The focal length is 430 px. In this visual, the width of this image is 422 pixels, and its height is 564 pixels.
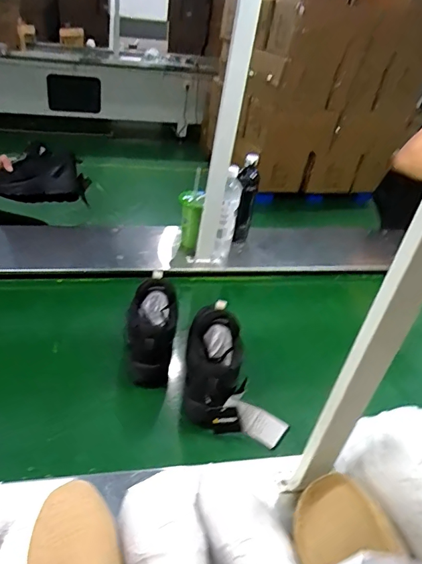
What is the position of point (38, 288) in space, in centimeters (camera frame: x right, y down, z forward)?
(-41.3, 1.5, 98.8)

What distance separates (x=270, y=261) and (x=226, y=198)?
0.223 meters

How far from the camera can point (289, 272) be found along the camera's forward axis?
3.796ft

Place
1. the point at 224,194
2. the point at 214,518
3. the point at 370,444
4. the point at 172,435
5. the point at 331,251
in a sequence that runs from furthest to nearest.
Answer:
the point at 331,251 → the point at 224,194 → the point at 172,435 → the point at 370,444 → the point at 214,518

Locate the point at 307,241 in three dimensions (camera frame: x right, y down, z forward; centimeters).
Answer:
(27.5, -11.1, 130.7)

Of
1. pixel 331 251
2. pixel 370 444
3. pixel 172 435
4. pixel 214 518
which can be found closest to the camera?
pixel 214 518

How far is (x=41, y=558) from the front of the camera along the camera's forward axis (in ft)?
1.317

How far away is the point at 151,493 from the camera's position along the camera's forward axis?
50.6cm

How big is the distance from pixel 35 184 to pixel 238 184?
1.969 feet

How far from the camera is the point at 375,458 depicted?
0.538m

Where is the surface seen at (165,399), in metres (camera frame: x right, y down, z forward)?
(-0.080, 0.208, 0.727)

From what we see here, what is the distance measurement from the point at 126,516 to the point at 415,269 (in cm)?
42.1

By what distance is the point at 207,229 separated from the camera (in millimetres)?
1086

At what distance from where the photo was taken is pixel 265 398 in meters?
0.843

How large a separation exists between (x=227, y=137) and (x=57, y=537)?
827 millimetres

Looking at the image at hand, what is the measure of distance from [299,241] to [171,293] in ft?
2.046

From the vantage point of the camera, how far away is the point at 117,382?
0.748 m

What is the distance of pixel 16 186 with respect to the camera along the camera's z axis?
1289 millimetres

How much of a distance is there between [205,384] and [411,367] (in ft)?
1.590

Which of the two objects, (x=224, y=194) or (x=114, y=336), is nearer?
(x=114, y=336)

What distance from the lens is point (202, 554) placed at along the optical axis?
42.2cm

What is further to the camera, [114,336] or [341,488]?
[114,336]

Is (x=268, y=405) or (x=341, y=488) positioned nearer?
(x=341, y=488)
